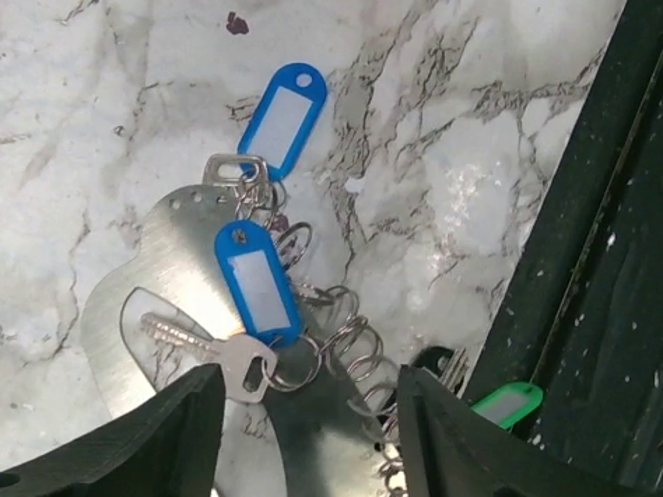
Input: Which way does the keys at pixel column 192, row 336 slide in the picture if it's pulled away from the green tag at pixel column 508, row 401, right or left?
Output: left
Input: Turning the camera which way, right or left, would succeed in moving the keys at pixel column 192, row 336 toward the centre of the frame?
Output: left
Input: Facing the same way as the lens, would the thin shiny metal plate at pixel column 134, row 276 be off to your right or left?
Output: left
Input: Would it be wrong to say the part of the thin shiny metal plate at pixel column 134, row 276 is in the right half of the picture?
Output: yes
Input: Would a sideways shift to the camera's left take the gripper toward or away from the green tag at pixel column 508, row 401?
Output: away from
